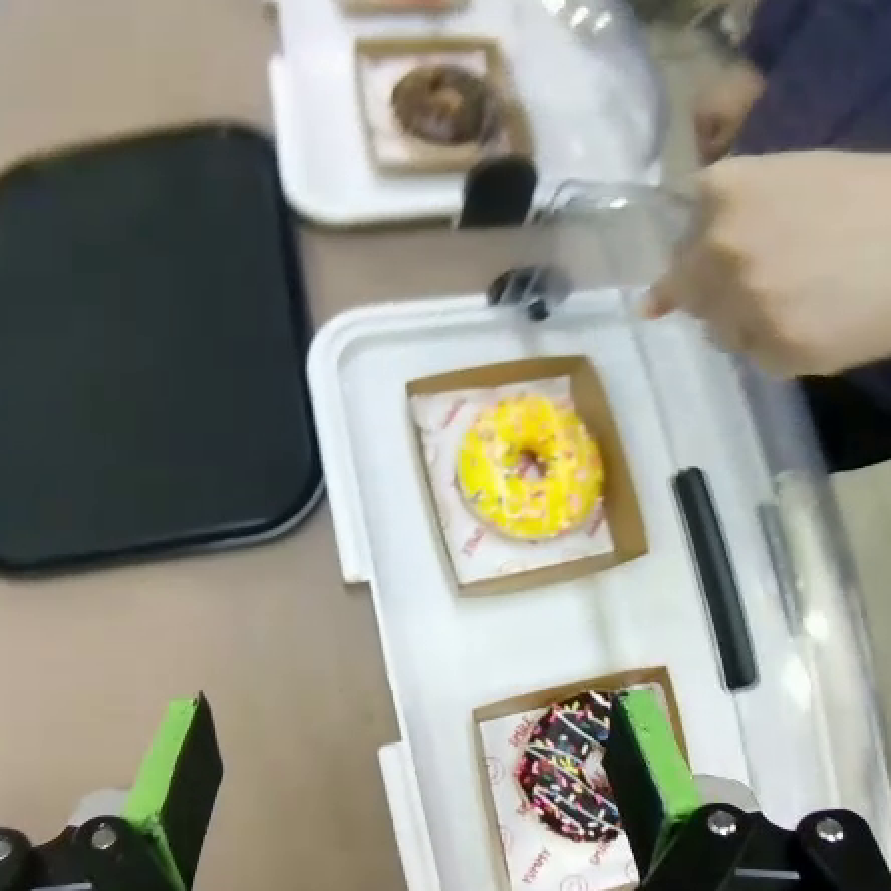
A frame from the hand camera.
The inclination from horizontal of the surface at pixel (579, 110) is 2°.
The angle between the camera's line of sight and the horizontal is 69°.
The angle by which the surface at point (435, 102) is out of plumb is 85°.
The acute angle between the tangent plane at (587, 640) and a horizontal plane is 1°.
